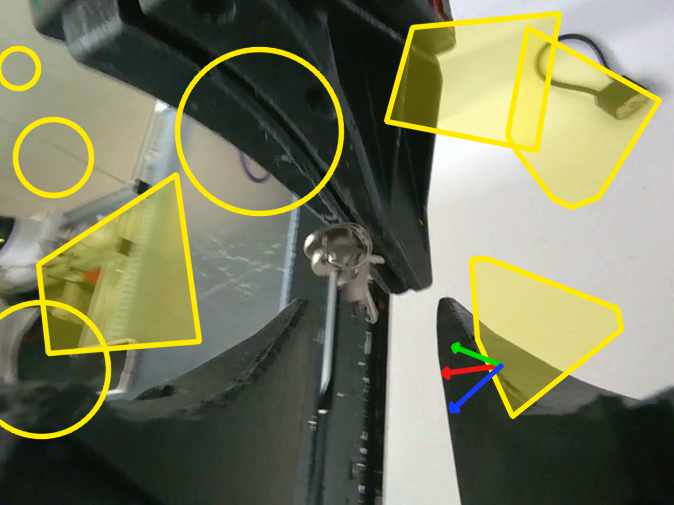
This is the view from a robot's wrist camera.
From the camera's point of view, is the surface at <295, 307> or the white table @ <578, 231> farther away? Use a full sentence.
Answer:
Of the white table @ <578, 231> and the surface at <295, 307>, the more distant from the viewpoint is the white table @ <578, 231>.
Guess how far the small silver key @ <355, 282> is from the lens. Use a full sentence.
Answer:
From the viewpoint of this photo, the small silver key @ <355, 282> is 0.154 metres away.
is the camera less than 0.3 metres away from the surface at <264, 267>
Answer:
Nope
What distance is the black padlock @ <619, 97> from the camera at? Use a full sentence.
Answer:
The black padlock @ <619, 97> lies at roughly 0.394 metres from the camera.
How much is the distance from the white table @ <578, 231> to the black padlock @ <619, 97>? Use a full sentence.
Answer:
The segment joining the white table @ <578, 231> and the black padlock @ <619, 97> has a length of 0.132 metres.
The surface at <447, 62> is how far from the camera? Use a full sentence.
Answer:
Measured from the camera, the surface at <447, 62> is 0.566 metres away.
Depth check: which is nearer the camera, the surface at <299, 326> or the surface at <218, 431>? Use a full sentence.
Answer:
Between the surface at <299, 326> and the surface at <218, 431>, the one more in the foreground is the surface at <218, 431>.
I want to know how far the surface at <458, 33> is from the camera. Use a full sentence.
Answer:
From the viewpoint of this photo, the surface at <458, 33> is 0.575 metres away.
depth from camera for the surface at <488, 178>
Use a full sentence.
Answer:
Looking through the camera, the surface at <488, 178> is about 0.468 metres away.
